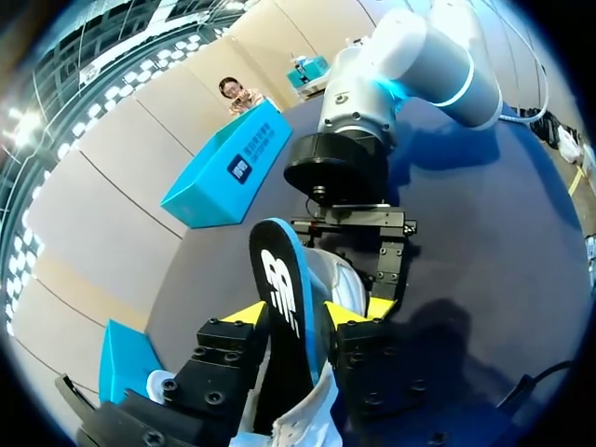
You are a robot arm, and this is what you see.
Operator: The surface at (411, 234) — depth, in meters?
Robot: Somewhere near 0.14m.
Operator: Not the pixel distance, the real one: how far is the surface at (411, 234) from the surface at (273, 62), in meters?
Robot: I'd say 2.65m.
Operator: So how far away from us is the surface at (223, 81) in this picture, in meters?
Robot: The surface at (223, 81) sits about 1.36m away.
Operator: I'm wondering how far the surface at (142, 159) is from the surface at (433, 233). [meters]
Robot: That's roughly 2.03m.
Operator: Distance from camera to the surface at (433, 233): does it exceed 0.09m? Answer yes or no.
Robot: Yes
